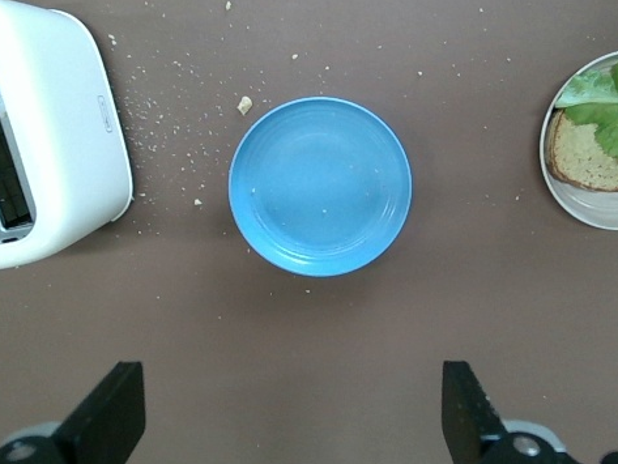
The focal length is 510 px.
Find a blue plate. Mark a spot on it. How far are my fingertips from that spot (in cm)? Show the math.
Where the fingertips would meet: at (295, 372), depth ≈ 16.4 cm
Blue plate: at (320, 181), depth ≈ 56.4 cm
Forward = object depth − fingertip depth = 56.4 − 16.4 = 40.0 cm
Right of the fingertips ≈ 0.3 cm
Down from the fingertips ≈ -6.2 cm
Distance = √(forward² + right² + down²) = √(40.0² + 0.3² + (-6.2)²) = 40.5 cm
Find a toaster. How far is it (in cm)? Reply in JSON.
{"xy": [13, 69], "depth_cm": 38.7}
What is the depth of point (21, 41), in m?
0.395
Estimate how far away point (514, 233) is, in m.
0.583
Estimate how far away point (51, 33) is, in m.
0.442
